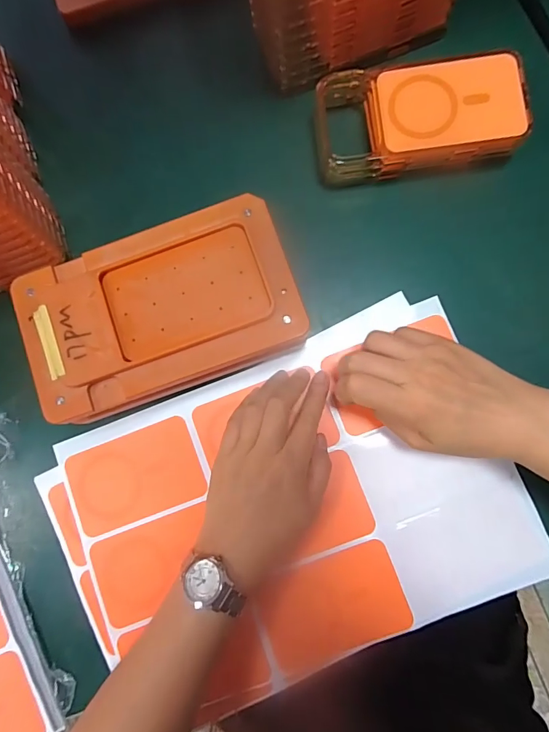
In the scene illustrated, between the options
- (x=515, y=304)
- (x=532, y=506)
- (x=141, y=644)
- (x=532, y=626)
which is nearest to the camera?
(x=141, y=644)

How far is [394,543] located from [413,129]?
0.33 metres

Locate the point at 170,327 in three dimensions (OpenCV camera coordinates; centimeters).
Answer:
(-7.4, -2.7, 29.0)

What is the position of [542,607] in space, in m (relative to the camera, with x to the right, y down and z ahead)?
(0.656, 0.593, 1.014)

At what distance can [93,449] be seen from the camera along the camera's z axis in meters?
0.34

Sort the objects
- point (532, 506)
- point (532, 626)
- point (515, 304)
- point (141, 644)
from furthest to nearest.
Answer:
point (532, 626), point (515, 304), point (532, 506), point (141, 644)

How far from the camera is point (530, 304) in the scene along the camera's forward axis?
0.37 m

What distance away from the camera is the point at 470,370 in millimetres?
282

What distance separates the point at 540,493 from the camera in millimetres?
319

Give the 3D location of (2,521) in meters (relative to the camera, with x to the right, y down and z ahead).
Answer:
(-0.228, 0.130, 0.336)

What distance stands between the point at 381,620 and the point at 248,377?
0.710ft

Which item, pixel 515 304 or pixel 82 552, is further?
pixel 515 304

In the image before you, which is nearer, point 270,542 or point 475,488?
point 270,542

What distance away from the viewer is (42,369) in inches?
11.42

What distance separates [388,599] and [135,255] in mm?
325

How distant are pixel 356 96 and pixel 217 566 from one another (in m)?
0.38

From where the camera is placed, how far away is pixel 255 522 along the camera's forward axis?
0.29m

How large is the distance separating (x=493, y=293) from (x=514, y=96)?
0.16 metres

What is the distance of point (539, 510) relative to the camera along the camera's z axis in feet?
1.05

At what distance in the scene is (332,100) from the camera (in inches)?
13.63

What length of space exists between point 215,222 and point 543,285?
0.28 m

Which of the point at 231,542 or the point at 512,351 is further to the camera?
the point at 512,351

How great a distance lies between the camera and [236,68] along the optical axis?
0.47 metres
